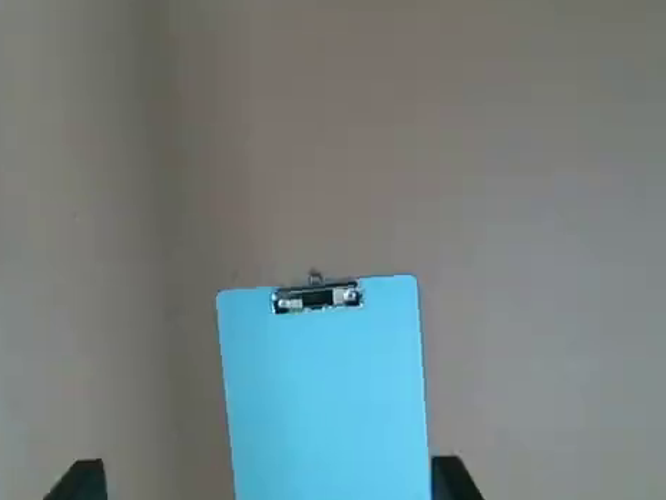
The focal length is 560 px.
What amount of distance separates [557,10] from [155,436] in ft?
2.108

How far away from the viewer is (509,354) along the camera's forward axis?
631 millimetres

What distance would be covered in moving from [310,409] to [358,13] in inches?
17.13

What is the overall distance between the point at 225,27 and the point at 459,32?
0.252m

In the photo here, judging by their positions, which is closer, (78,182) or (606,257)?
(78,182)

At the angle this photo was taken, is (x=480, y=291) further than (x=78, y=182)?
Yes

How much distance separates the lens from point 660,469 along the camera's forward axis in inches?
25.50

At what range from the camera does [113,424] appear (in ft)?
1.949

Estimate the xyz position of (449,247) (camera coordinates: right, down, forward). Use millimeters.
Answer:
(128, -3, 622)

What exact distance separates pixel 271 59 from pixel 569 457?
0.558m

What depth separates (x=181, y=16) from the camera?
587 mm

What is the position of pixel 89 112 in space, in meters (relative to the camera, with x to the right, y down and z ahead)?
(-0.260, -0.147, 0.582)

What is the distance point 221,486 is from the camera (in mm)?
606

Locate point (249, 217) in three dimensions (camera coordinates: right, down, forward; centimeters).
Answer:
(-9.1, -3.5, 60.1)

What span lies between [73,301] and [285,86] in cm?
32.7

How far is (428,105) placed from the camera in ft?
2.013

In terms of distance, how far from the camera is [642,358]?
2.110ft

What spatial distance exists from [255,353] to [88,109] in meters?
0.318

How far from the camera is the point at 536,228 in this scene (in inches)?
24.74

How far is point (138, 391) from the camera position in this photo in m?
0.596
